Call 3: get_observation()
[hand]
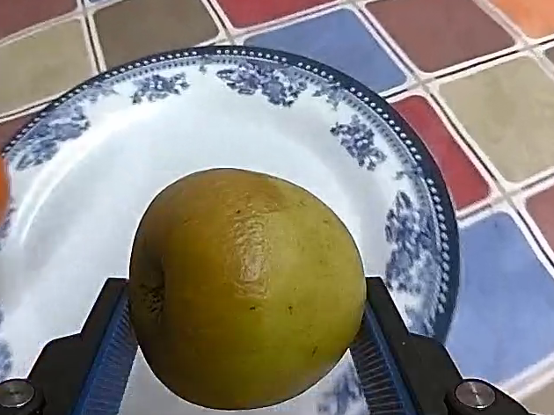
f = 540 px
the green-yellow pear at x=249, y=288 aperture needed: 0.05 metres
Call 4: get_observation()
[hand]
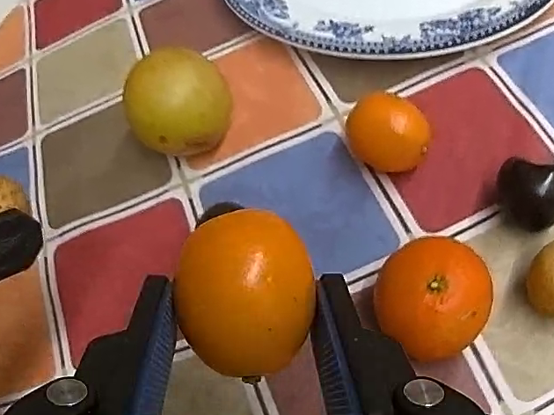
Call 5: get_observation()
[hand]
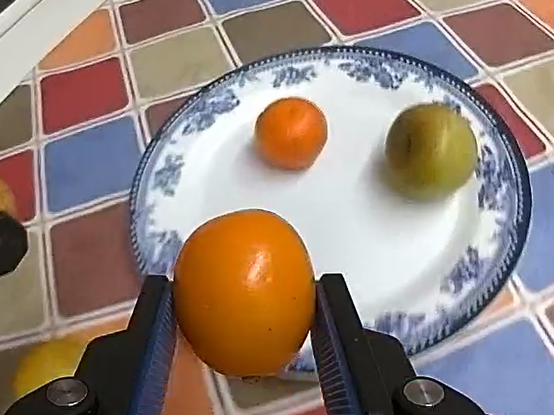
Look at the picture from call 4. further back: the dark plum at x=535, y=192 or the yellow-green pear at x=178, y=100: the yellow-green pear
